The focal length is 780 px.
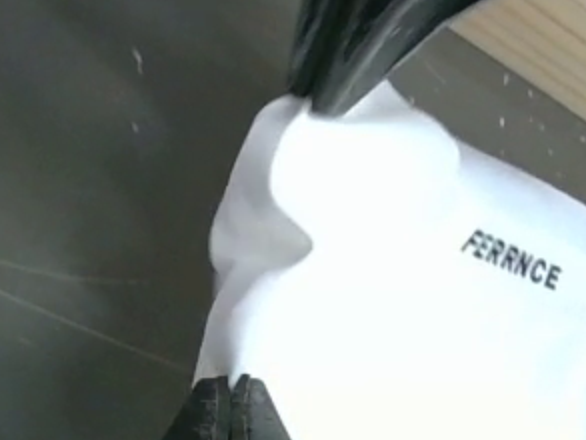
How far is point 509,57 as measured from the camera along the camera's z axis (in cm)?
27.8

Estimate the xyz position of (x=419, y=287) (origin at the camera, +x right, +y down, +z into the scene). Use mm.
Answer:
(38, 21, 242)

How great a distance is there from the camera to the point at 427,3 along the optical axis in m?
0.15

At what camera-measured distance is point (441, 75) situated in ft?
0.87

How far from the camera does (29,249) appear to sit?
18.7 cm

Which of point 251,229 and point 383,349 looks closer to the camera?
point 251,229

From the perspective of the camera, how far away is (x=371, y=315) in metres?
0.23

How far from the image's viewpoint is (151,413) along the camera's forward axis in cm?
19.4

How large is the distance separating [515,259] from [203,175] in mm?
114

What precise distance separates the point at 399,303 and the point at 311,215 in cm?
8.3

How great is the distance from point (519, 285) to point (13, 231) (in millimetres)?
165

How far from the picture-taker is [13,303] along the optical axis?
18.3 centimetres

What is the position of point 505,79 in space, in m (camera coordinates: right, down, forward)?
(0.072, -0.048, 0.281)

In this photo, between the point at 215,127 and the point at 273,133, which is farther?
the point at 215,127

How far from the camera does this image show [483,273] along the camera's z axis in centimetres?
25.8

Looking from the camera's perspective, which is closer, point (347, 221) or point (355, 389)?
point (347, 221)

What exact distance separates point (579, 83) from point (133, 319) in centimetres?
17.6

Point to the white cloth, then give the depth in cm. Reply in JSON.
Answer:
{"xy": [519, 399], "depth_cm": 25.5}
